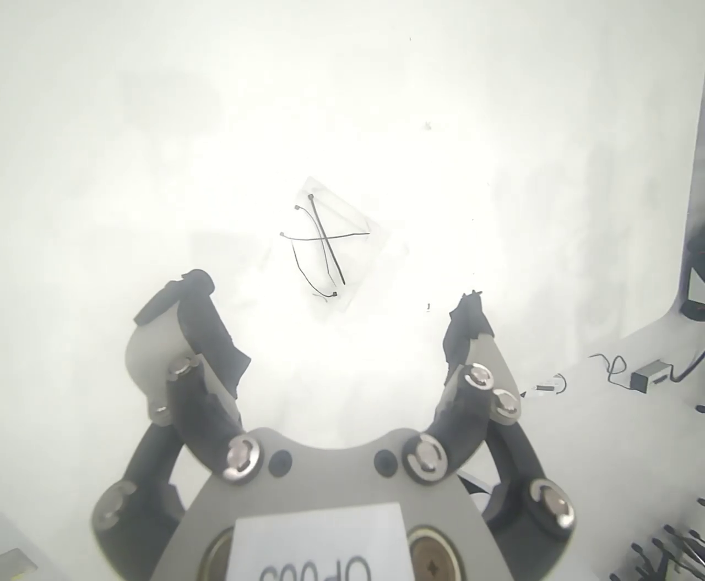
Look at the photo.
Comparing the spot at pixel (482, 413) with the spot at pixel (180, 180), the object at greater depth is the spot at pixel (180, 180).
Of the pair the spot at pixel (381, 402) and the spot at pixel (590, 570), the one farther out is the spot at pixel (590, 570).
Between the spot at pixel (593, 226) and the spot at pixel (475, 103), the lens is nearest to the spot at pixel (475, 103).
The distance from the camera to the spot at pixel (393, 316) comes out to 307mm.
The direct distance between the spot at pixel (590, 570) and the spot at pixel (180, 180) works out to 3847mm.
